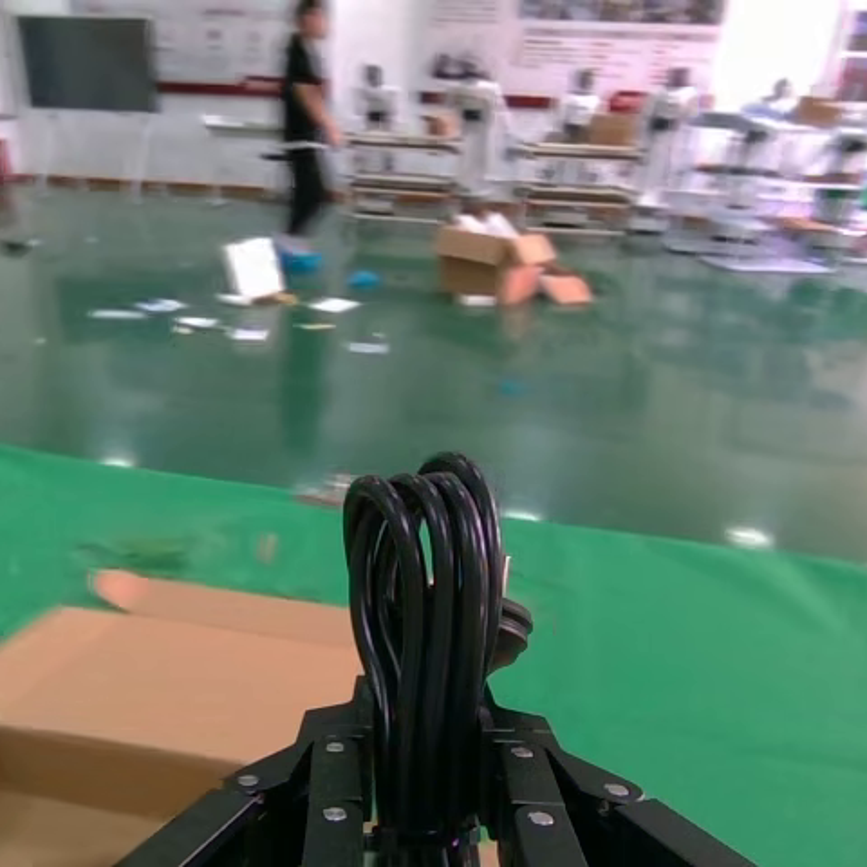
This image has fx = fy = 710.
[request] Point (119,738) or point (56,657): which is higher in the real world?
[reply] point (119,738)
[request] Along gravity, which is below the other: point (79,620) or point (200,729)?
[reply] point (79,620)
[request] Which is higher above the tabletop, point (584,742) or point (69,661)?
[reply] point (69,661)
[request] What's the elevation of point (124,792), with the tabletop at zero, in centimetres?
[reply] 1.6
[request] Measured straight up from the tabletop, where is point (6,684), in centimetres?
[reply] 4.5
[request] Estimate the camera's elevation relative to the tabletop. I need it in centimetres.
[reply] 40.4
